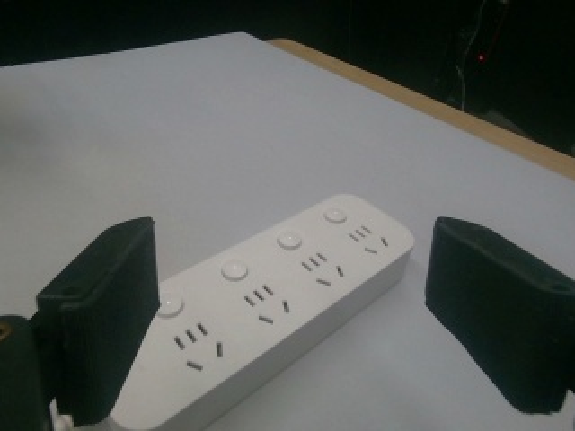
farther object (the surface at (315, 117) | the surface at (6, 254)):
the surface at (315, 117)
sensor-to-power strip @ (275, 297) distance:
20.8 centimetres
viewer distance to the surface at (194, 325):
18.8 centimetres
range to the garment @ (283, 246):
no garment in this image
